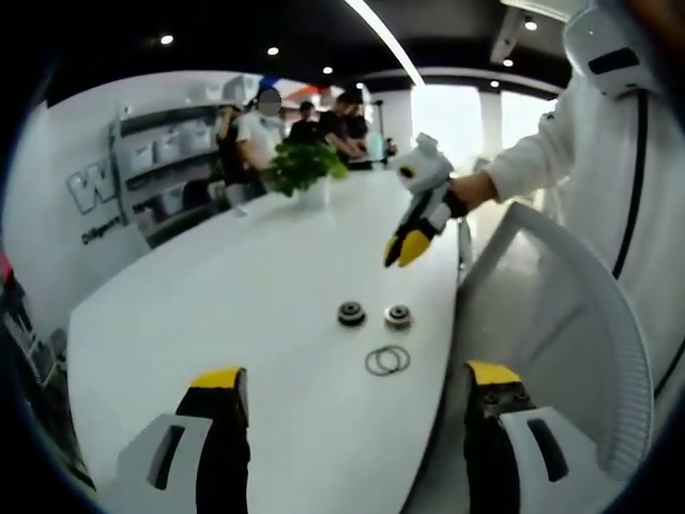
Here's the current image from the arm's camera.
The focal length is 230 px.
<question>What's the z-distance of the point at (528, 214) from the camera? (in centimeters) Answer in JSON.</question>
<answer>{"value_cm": 25.9}</answer>
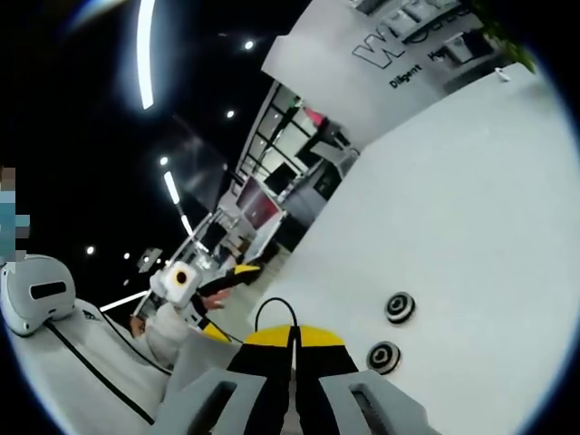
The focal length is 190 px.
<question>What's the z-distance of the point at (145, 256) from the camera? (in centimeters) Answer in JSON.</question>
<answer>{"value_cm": 355.2}</answer>
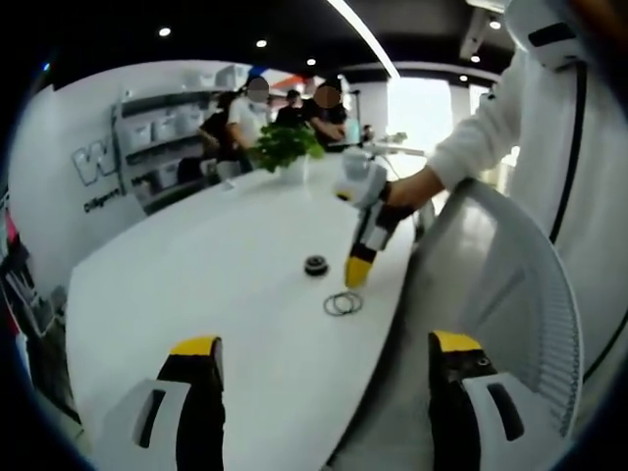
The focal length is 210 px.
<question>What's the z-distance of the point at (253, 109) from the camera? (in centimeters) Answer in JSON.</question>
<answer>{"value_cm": 149.9}</answer>
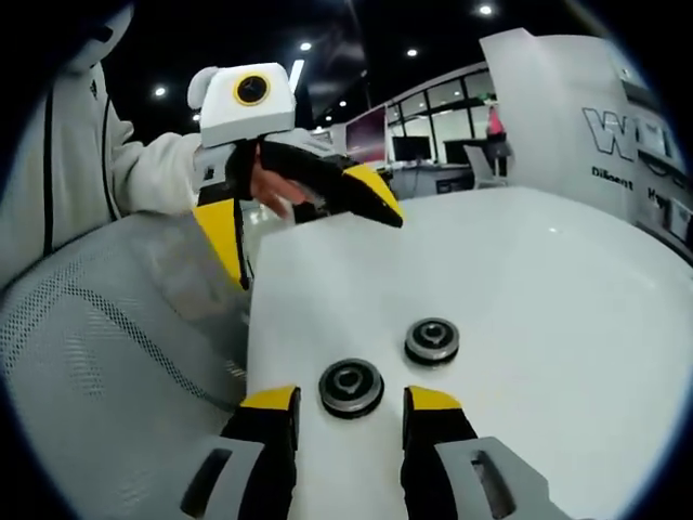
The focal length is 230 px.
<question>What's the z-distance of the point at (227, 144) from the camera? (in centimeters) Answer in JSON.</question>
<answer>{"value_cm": 13.3}</answer>
